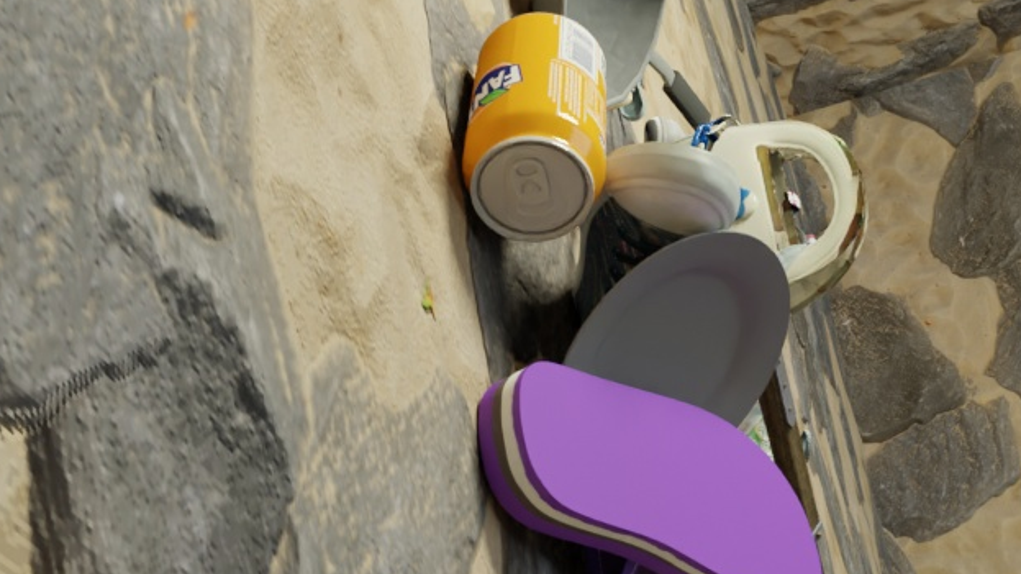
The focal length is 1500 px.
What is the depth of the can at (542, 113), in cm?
86.4
